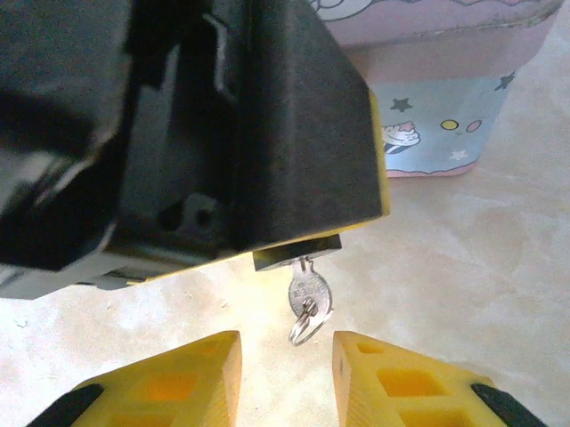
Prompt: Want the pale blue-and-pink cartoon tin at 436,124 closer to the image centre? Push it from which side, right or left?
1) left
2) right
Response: 2

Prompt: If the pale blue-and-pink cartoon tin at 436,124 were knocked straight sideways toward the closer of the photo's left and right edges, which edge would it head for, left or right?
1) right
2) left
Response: 1

